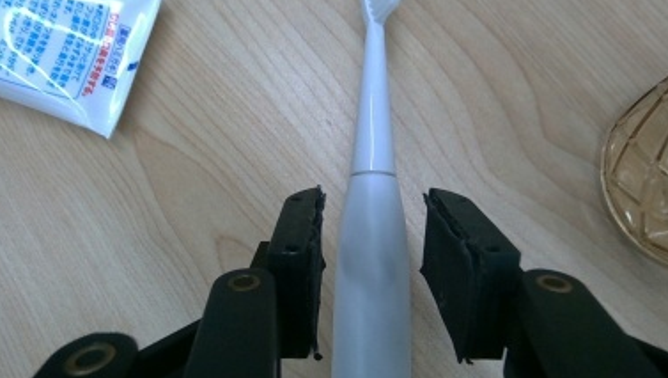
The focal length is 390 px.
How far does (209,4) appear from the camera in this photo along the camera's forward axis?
6.36 inches

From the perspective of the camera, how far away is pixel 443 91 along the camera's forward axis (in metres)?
0.148

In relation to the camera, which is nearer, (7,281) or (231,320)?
(231,320)

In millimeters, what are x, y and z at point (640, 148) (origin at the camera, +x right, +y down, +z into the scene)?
(94, -13, 116)

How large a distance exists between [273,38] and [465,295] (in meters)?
0.127

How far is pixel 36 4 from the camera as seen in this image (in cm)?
14.3

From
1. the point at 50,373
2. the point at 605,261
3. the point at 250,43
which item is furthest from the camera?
the point at 250,43

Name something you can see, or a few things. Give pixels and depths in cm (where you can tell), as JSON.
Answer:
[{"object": "white toothbrush", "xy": [369, 160]}, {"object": "tube", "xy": [54, 43], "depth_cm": 14.5}]

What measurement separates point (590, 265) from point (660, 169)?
4.1cm

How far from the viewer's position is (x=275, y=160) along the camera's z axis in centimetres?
14.8

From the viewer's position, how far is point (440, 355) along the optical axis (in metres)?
0.131

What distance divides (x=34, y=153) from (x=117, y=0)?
0.069 m

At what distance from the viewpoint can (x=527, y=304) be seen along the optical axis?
6.4 centimetres

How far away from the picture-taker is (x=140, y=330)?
140mm

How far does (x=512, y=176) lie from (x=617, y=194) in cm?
3.3

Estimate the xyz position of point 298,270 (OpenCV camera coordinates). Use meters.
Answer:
(-0.007, 0.016, 0.073)

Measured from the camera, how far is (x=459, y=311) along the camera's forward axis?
0.076 metres

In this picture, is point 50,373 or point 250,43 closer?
point 50,373
